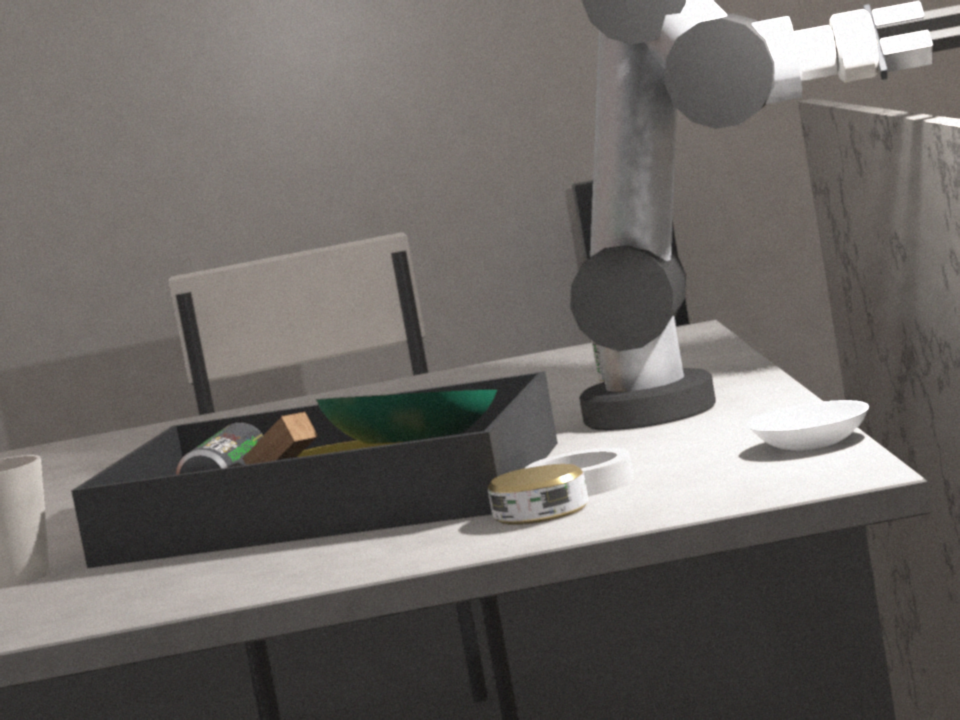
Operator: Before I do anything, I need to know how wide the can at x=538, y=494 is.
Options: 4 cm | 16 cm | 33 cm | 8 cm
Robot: 8 cm
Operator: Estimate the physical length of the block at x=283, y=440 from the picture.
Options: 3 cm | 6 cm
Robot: 6 cm
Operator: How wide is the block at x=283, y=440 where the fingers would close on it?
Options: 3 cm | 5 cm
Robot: 3 cm
